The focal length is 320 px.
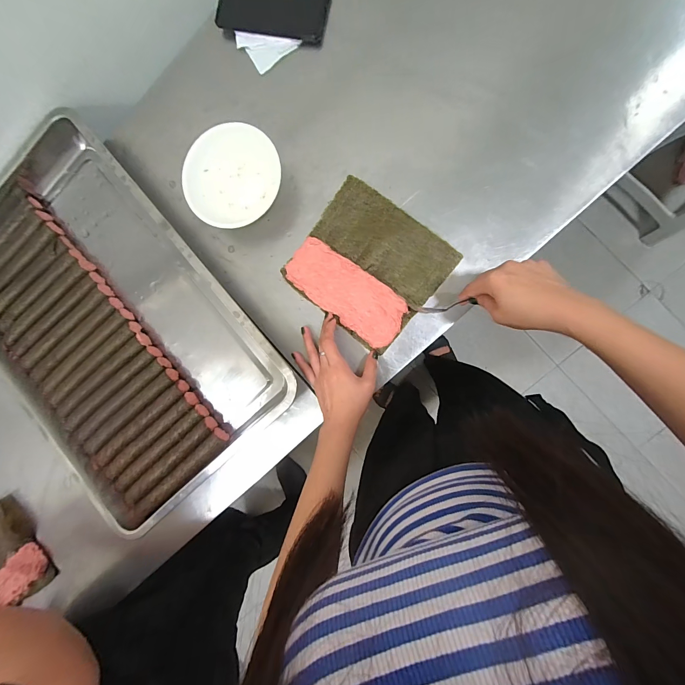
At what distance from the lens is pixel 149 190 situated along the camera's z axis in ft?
1.754

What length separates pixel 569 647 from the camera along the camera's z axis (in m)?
0.122

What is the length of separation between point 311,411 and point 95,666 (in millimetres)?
428

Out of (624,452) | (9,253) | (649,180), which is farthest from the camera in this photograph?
(649,180)

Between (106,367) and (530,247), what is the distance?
0.672 meters

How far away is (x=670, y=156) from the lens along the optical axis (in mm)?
1094

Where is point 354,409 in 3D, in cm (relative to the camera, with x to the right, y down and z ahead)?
(1.6, 8.9, 42.3)

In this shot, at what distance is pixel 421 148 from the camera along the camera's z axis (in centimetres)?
46.5

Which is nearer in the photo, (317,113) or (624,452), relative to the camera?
(317,113)

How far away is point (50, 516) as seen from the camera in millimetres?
598

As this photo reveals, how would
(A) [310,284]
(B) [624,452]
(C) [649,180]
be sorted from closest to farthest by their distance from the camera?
(A) [310,284] < (B) [624,452] < (C) [649,180]

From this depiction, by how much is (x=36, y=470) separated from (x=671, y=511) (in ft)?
5.060

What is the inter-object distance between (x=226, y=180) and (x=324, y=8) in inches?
11.37

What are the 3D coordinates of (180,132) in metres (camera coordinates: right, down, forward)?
(-0.252, -0.326, 0.499)

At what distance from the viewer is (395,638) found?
0.478ft

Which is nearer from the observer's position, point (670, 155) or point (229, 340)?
point (229, 340)

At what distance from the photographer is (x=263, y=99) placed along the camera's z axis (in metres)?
0.489

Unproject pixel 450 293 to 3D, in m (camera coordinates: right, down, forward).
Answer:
(0.152, -0.069, 0.453)

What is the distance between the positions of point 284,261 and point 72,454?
0.479 meters

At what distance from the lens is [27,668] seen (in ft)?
1.252

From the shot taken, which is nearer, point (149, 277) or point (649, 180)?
point (149, 277)

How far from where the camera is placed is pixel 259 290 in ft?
1.662

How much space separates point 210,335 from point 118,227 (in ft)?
0.772
